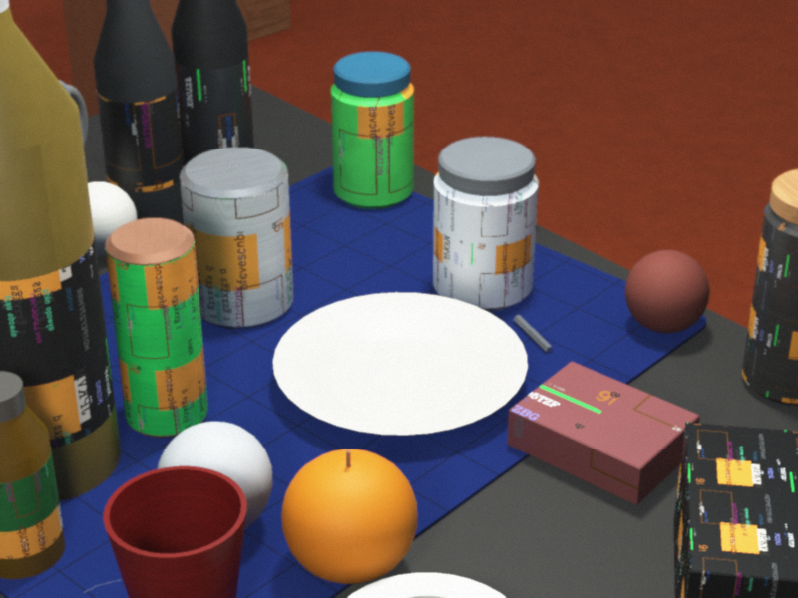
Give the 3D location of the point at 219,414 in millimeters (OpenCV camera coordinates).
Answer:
(-116, 75, 984)

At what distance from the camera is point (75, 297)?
2.797 feet

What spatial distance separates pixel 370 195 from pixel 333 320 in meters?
0.185

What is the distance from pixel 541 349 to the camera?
41.26 inches

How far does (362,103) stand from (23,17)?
3.116 m

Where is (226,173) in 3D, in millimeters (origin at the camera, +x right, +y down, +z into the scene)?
(-117, -85, 1034)

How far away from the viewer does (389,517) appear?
0.813 metres

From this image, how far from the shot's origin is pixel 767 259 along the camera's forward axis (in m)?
0.954

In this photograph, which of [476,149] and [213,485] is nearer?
[213,485]

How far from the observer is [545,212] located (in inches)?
122.92

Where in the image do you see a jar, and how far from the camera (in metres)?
(485,222), 1.045 metres

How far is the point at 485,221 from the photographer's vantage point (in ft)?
3.427

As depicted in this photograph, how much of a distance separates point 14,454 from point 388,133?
472 mm

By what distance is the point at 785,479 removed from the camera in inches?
31.93

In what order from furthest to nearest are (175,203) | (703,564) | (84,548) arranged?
(175,203), (84,548), (703,564)

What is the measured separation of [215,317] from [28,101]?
303mm

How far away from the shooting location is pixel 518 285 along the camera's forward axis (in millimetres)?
1081

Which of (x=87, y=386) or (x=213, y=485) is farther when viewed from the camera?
(x=87, y=386)
